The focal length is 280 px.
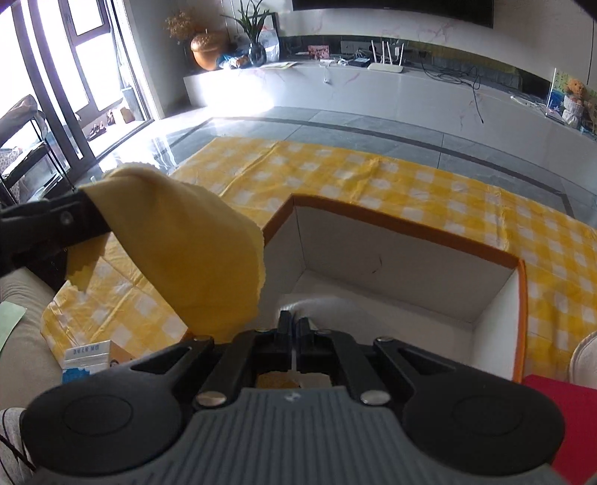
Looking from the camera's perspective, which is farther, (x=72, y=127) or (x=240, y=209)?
(x=72, y=127)

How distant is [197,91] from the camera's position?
1964 millimetres

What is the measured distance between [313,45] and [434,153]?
114.0 cm

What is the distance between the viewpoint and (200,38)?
5.236ft

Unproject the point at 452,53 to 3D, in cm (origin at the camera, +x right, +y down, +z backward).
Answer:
(93.6, -117.4, -114.2)

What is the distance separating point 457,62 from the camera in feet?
3.830

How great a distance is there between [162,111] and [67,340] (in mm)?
2410

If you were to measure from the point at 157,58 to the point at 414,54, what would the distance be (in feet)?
6.623

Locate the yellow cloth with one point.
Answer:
(194, 254)

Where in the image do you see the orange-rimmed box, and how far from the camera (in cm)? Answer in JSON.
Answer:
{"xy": [410, 228], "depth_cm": 21.1}

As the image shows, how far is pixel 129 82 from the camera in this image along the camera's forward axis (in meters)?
1.895

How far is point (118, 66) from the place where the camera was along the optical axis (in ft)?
7.481

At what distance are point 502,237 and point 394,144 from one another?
1116mm

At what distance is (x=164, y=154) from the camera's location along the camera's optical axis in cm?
158.4

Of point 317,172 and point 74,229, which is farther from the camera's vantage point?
point 317,172

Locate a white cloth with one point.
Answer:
(336, 310)

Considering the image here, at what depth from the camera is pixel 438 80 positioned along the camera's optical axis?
1.147 meters

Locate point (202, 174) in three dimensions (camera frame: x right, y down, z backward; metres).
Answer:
(-0.181, -0.152, -0.515)

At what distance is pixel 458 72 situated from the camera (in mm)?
1214
